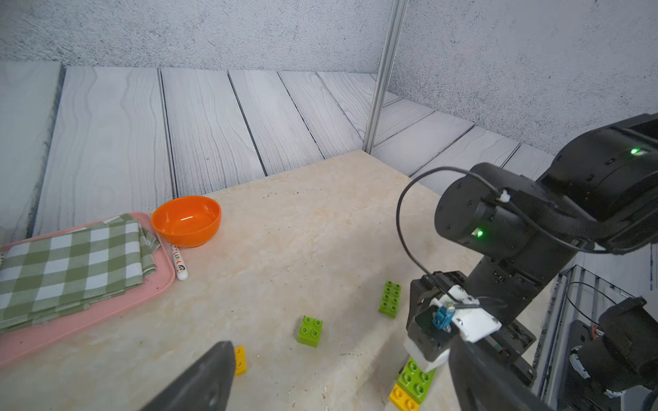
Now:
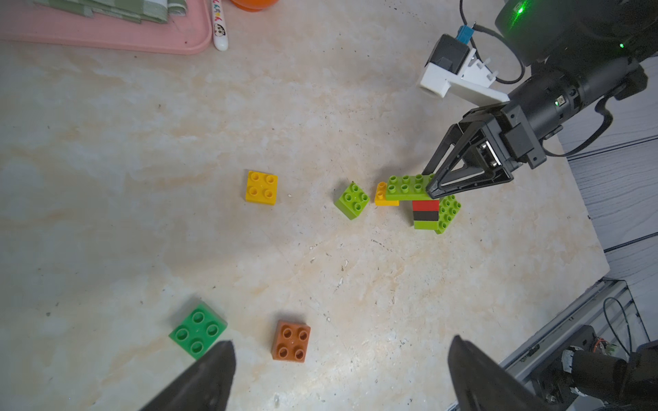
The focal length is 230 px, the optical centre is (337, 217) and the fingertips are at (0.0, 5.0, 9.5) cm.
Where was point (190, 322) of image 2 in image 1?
out of view
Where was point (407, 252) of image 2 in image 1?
[376, 348]
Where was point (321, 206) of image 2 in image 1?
[287, 349]
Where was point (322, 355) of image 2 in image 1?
out of view
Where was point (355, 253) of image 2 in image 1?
[330, 375]
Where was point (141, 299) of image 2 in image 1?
out of view
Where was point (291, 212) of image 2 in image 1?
[263, 369]
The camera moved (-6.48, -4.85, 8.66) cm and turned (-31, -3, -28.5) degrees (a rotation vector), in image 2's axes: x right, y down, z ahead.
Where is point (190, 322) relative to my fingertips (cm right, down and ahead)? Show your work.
Match in image 1: out of view, so can't triangulate
Depth by eye ≈ 19.9 cm
Right of the camera ≈ -12.7 cm
Down from the camera ≈ 8.5 cm
From the fingertips = (right, down, depth) - fingertips = (-12.7, 8.5, 19.9) - (0.0, 5.0, 9.5) = (-12.7, 3.5, 10.4) cm
Between the fingers? no
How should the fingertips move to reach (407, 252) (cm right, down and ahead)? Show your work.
Match in image 1: (376, 348)
Lens distortion: small, but non-square pixels can throw off triangulation
Depth by eye ≈ 32.1 cm
Right of the camera ≈ 9.8 cm
Down from the camera ≈ 4.6 cm
From the fingertips = (right, down, depth) - fingertips = (9.8, 4.6, 32.1) - (0.0, 5.0, 9.5) = (9.8, -0.4, 22.6) cm
Between the fingers? no
